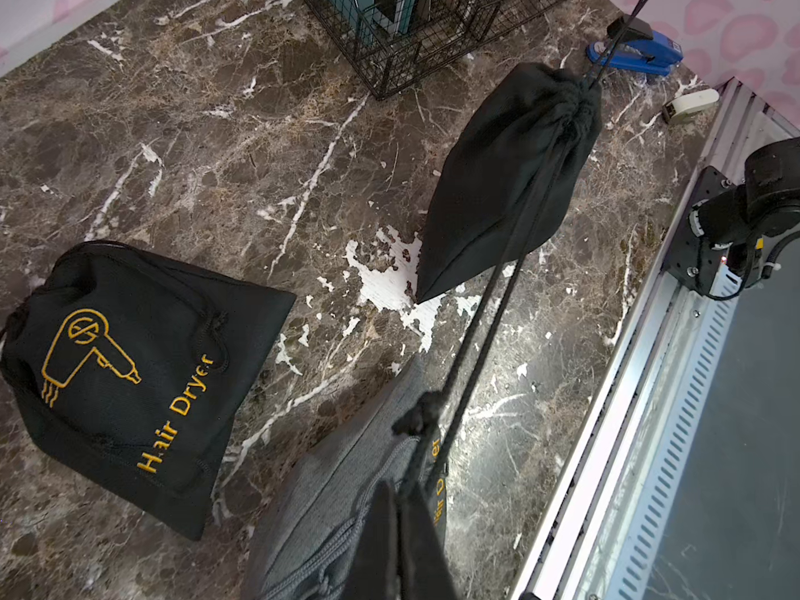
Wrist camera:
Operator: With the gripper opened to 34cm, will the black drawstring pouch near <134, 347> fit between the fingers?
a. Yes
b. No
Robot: a
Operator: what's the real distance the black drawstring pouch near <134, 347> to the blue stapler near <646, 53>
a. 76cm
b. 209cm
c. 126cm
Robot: a
